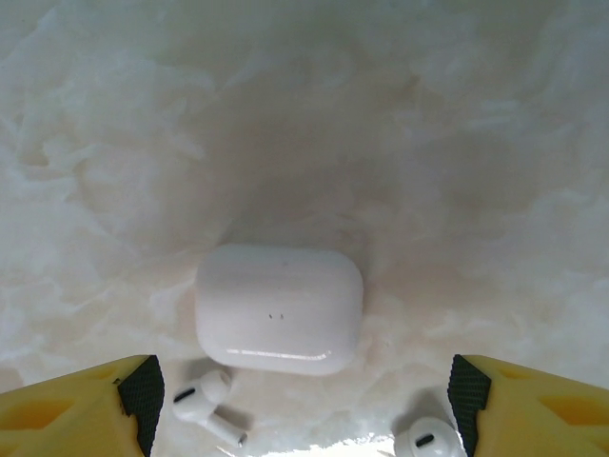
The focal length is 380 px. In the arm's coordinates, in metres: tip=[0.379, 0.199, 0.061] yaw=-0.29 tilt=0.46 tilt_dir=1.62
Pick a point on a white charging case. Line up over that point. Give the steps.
White charging case: at (280, 308)
Going straight down, the gripper lands at: (321, 337)
Offset right in the image ~ -0.013 m
Offset up in the image ~ 0.010 m
Image right, in the arm's axes = (cos(yaw), sin(yaw)) = (cos(-0.29), sin(-0.29)) = (0.958, -0.286)
Image up, in the arm's axes = (-sin(yaw), cos(yaw)) = (0.286, 0.958)
Move = offset right * image right + offset up * image up = -0.013 * (0.958, -0.286) + 0.010 * (0.286, 0.958) = (-0.010, 0.013) m
Goal = tip + move = (0.379, 0.199) + (-0.010, 0.013) = (0.369, 0.212) m
Length of the move = sqrt((-0.010)**2 + 0.013**2) = 0.016 m
Lined up before the move (within 0.02 m)? 0.016 < 0.02, so yes
